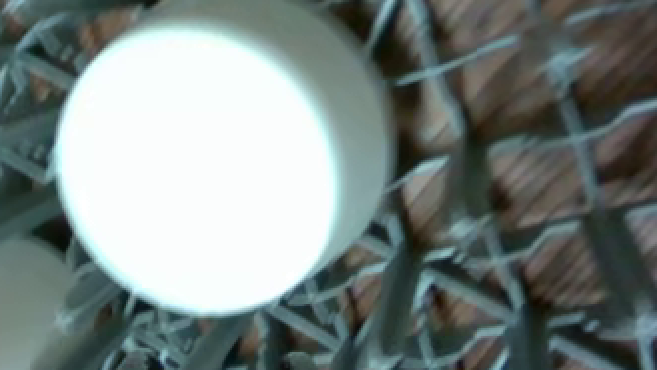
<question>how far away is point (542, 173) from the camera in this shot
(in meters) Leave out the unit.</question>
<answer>0.241</answer>
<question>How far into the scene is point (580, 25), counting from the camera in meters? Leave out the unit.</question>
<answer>0.225</answer>
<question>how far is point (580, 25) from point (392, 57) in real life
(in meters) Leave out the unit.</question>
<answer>0.060</answer>
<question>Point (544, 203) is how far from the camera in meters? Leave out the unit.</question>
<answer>0.244</answer>
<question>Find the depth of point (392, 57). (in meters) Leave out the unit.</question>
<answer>0.239</answer>
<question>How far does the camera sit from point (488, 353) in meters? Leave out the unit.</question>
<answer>0.265</answer>
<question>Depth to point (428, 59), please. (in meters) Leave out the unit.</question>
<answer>0.234</answer>
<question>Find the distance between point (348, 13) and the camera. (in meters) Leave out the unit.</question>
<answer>0.238</answer>
